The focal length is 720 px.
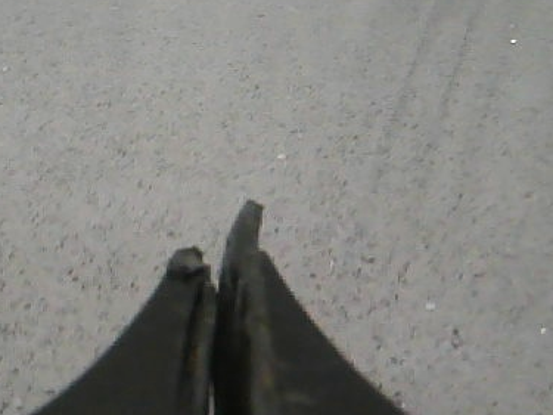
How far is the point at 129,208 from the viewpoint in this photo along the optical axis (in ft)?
1.158

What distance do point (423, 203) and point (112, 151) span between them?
0.170 meters

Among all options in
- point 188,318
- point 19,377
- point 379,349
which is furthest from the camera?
point 379,349

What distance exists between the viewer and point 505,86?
1.710ft

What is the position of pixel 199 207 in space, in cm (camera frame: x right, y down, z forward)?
(-3.8, 0.0, 35.8)

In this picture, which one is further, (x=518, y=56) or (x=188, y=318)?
(x=518, y=56)

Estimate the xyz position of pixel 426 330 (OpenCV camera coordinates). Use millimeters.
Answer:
(59, 48, 300)

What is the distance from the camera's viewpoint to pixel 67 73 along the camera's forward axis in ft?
1.589

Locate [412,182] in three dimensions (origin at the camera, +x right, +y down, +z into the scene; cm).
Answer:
(7.3, -1.4, 39.5)

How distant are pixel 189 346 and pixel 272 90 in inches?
15.95

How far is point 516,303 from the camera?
0.319 m

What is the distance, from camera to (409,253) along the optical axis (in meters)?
0.341

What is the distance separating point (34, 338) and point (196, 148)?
6.47 inches

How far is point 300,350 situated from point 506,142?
0.385 meters

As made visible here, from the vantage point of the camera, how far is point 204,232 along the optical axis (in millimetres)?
341

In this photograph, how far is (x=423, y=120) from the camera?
0.462 meters

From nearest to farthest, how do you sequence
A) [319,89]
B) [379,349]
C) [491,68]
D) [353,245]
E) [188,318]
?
1. [188,318]
2. [379,349]
3. [353,245]
4. [319,89]
5. [491,68]

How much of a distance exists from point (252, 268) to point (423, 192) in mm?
290

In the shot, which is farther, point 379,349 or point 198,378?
point 379,349

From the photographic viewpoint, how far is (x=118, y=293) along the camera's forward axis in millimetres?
300

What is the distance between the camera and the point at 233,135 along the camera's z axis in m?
0.427

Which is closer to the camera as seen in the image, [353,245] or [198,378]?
[198,378]

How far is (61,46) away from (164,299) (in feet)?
1.519
